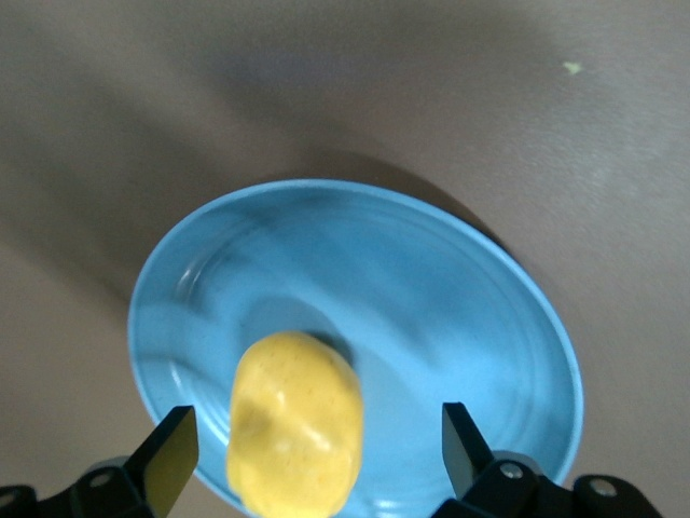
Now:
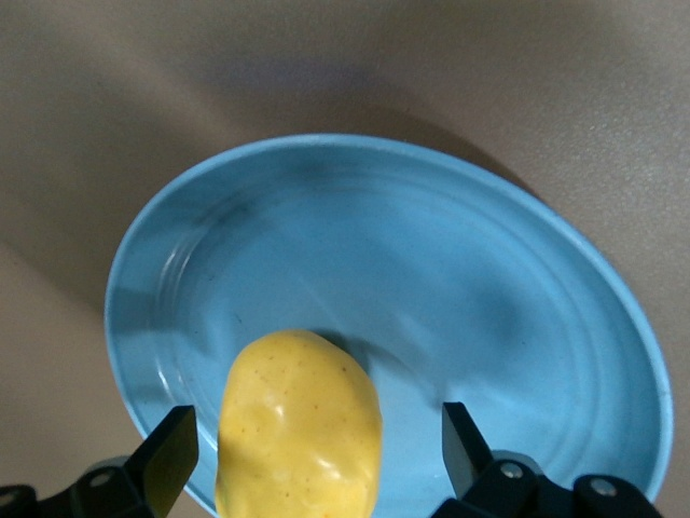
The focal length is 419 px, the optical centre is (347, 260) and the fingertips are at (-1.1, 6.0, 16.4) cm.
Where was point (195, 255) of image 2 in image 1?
[205, 271]
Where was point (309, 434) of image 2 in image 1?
[305, 414]
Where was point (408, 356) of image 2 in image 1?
[383, 349]
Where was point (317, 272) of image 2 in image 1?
[307, 283]
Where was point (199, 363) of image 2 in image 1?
[208, 361]
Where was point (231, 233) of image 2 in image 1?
[235, 253]
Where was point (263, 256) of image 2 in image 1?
[262, 271]
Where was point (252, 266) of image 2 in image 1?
[253, 279]
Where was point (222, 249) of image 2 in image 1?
[227, 266]
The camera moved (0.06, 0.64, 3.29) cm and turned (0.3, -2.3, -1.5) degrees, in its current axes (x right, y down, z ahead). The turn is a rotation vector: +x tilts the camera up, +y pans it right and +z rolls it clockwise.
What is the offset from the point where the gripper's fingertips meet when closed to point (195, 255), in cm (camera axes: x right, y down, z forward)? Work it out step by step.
Same point in image 1: (205, 271)
Lens distortion: small
Corrected for the turn = (205, 271) rotated by (-0.3, 2.3, 1.5) degrees = (223, 270)
Shift in x = 223 - 195 = 28 px
Pixels from centre = 223 - 347 = -124 px
Depth = (focal length * move right - pixels from centre * move ahead) / shift = (419 * 0.06 - (-124) * 3.29) / 28 = (25.14 - (-407.96)) / 28 = 433.1 / 28 = 15.5 cm
Right of the camera = (x - centre x) * depth / focal length = (195 - 347) * 15.5 / 419 = -5.6 cm
Down from the camera = (y - centre y) * depth / focal length = (255 - 260) * 15.5 / 419 = -0.2 cm
Offset = (right, down, depth) - fingertips = (-5.6, -0.2, 15.5) - (-1.1, 6.0, 16.4) = (-4.5, -6.2, -0.9) cm
Between the fingers? no
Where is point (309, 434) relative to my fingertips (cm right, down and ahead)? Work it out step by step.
Same point in image 1: (305, 414)
Lens distortion: small
Corrected for the turn = (305, 414) rotated by (-0.3, 2.3, 1.5) degrees = (318, 415)
Shift in y = 415 - 434 = -19 px
Pixels from centre = 415 - 260 = 155 px
Depth = (focal length * move down - pixels from centre * move ahead) / shift = (419 * 0.64 - 155 * 3.29) / (-19) = (268.16 - 509.95) / (-19) = -241.79 / (-19) = 12.7 cm
Right of the camera = (x - centre x) * depth / focal length = (309 - 347) * 12.7 / 419 = -1.2 cm
Down from the camera = (y - centre y) * depth / focal length = (434 - 260) * 12.7 / 419 = 5.3 cm
Offset = (right, down, depth) - fingertips = (-1.2, 5.3, 12.7) - (-1.1, 6.0, 16.4) = (-0.1, -0.7, -3.7) cm
Between the fingers? maybe
